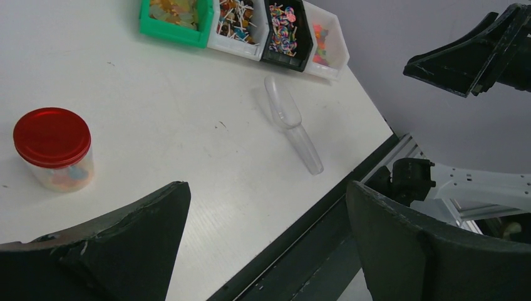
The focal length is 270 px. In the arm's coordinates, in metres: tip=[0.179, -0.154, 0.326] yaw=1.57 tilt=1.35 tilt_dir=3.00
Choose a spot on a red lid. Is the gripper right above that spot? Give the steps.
Red lid: at (50, 132)
Spot straight below the gripper: (153, 242)
Offset right in the image ~ -0.138 m
Offset up in the image ~ 0.088 m
Image right, in the arm's axes = (cos(yaw), sin(yaw)) = (cos(1.57), sin(1.57)) = (0.001, 1.000)
Image up, in the arm's axes = (-sin(yaw), cos(yaw)) = (-1.000, 0.001)
Move = offset right * image right + offset up * image up = -0.138 * (0.001, 1.000) + 0.088 * (-1.000, 0.001) = (-0.088, -0.138) m
Target = tip + move = (0.179, -0.154) + (-0.088, -0.138) = (0.091, -0.292) m
Distance to move = sqrt((-0.088)**2 + (-0.138)**2) = 0.164 m
Lined up (within 0.02 m)? 0.164 >= 0.02, so no
